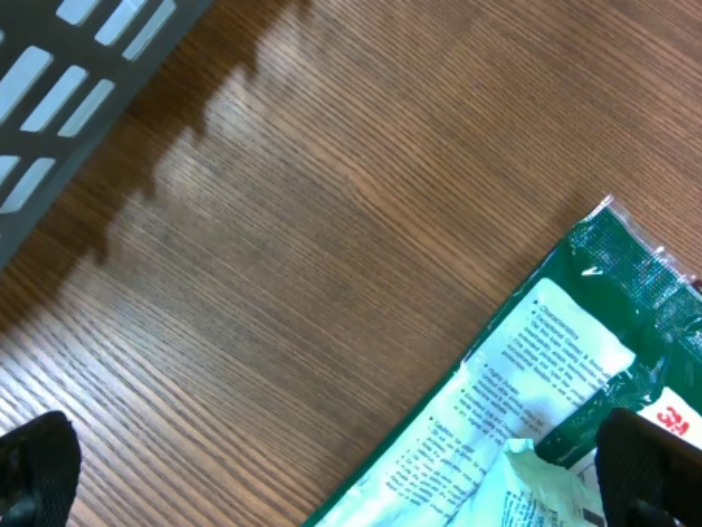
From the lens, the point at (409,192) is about 23.2 centimetres away.
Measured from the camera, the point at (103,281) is 23.7 centimetres away.
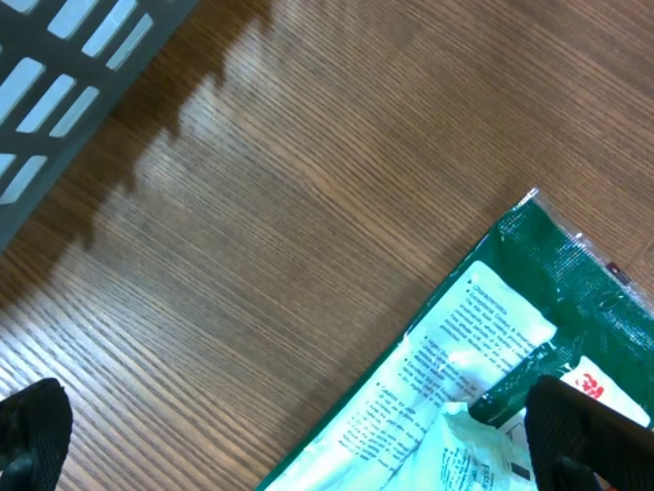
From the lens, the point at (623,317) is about 23.2 centimetres away.
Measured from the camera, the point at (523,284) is 22.6 centimetres away.
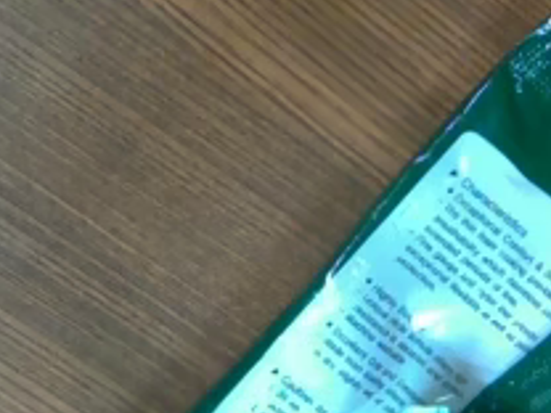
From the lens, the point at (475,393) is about 24.4 centimetres away.
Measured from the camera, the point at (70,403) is 24.6 centimetres away.
